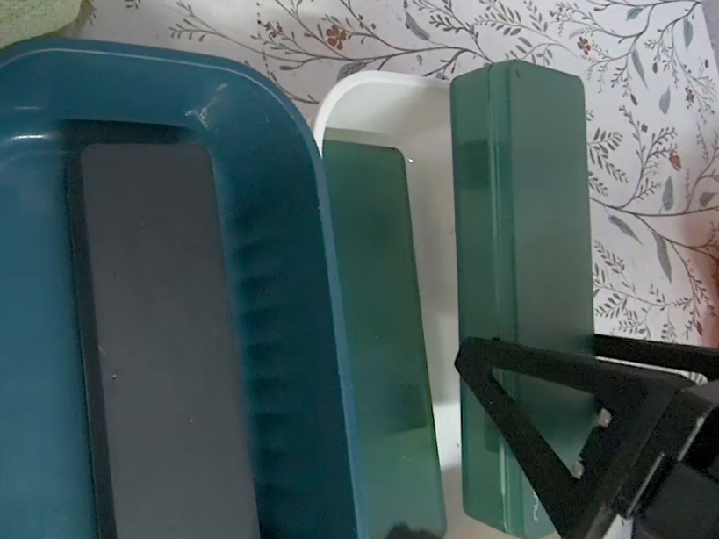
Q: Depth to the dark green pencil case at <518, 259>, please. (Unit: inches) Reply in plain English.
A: The dark green pencil case at <518, 259> sits 11.8 inches from the camera.
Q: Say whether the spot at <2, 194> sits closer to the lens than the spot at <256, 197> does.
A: yes
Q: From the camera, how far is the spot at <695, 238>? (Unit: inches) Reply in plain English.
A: Judging by eye, the spot at <695, 238> is 23.5 inches from the camera.
